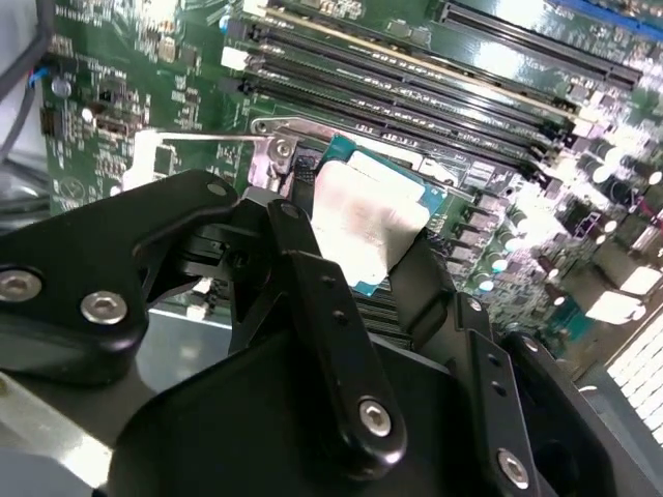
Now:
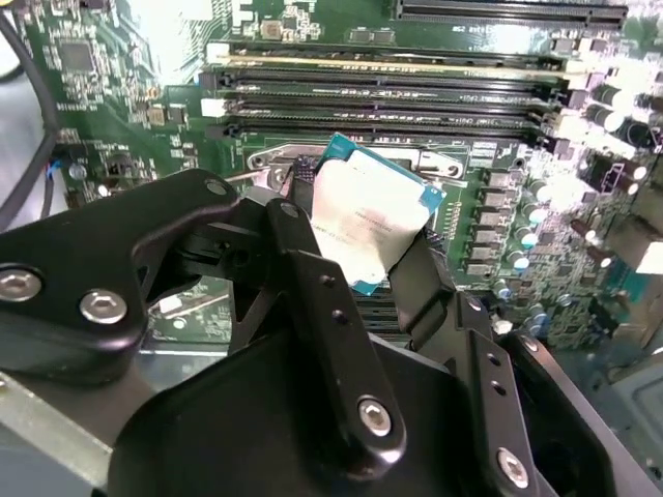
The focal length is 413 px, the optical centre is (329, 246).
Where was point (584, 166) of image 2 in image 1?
[563, 208]
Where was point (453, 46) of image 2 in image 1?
[482, 64]
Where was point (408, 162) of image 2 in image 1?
[409, 164]
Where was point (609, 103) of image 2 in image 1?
[602, 156]
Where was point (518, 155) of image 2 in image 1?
[510, 184]
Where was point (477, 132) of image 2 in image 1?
[480, 152]
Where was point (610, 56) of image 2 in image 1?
[614, 113]
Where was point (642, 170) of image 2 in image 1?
[613, 224]
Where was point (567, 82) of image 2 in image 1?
[572, 127]
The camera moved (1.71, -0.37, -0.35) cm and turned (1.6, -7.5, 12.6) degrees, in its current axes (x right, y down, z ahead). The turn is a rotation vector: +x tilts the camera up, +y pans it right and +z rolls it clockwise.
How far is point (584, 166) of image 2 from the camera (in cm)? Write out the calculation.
Same point in image 1: (563, 208)
Lens distortion: small
Corrected for the turn = (563, 208) rotated by (-1.6, 7.5, -12.6) degrees = (625, 156)
Parallax in x = 625 - 584 = 41 px
Pixels from centre = 625 - 329 = 296 px
Depth = (focal length · move right - pixels from centre · move ahead) / parallax = (413 · 1.71 - 296 · (-0.35)) / 41 = (706.23 - (-103.6)) / 41 = 809.83 / 41 = 19.8 cm
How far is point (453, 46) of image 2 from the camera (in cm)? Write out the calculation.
Same point in image 1: (482, 64)
Lens distortion: small
Corrected for the turn = (482, 64) rotated by (-1.6, 7.5, -12.6) degrees = (499, 32)
Parallax in x = 499 - 453 = 46 px
Pixels from centre = 499 - 329 = 170 px
Depth = (focal length · move right - pixels from centre · move ahead) / parallax = (413 · 1.71 - 170 · (-0.35)) / 46 = (706.23 - (-59.5)) / 46 = 765.73 / 46 = 16.6 cm
